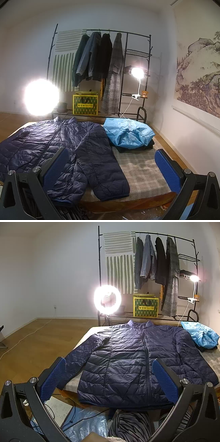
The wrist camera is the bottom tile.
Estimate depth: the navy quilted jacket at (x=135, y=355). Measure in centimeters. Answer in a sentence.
The range from the camera to the navy quilted jacket at (x=135, y=355) is 49 centimeters.
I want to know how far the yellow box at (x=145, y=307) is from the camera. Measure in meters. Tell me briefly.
The yellow box at (x=145, y=307) sits 1.21 meters from the camera.
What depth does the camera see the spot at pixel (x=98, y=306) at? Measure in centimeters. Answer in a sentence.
Looking through the camera, the spot at pixel (x=98, y=306) is about 91 centimeters away.
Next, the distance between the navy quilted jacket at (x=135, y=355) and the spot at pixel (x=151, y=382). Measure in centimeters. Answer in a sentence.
The real-world distance between the navy quilted jacket at (x=135, y=355) and the spot at pixel (x=151, y=382) is approximately 18 centimeters.
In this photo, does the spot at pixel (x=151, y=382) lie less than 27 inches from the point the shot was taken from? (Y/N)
Y.
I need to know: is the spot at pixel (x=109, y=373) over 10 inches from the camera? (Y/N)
Y.
